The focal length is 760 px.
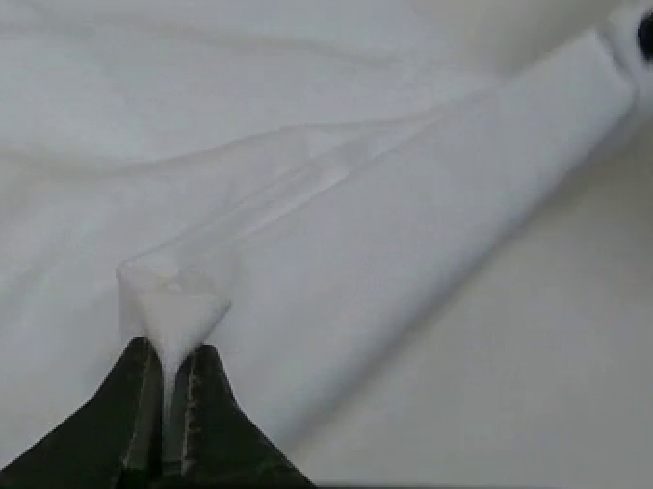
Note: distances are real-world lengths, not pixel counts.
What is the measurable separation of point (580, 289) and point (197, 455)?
32.4cm

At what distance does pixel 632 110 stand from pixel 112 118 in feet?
0.66

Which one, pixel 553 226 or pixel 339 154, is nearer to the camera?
pixel 339 154

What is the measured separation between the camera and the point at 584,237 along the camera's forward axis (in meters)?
0.39

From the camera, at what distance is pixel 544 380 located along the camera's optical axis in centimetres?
36.4

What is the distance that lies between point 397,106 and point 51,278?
0.17 m

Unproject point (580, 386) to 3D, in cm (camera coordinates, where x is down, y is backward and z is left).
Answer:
(6.6, -37.2, -11.7)

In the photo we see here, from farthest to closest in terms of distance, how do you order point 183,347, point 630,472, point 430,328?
point 630,472, point 430,328, point 183,347

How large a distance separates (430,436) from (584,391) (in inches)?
3.29

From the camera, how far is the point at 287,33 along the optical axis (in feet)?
1.13

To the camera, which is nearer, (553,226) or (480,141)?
(480,141)

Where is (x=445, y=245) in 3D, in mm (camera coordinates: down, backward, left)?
(1, -274, -41)

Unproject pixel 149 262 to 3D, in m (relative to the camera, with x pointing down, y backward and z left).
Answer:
(0.007, -0.291, 0.070)

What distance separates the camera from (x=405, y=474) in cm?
32.9

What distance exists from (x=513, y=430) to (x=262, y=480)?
0.29m

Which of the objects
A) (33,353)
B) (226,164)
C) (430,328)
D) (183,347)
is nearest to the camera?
(183,347)

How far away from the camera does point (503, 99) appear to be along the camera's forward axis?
290mm

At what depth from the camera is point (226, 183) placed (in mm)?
315

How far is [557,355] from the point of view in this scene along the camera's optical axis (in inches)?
14.54

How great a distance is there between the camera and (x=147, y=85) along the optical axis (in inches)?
12.38

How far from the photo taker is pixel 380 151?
33.7 cm

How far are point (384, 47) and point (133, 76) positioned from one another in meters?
0.12

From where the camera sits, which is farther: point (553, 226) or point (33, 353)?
point (553, 226)
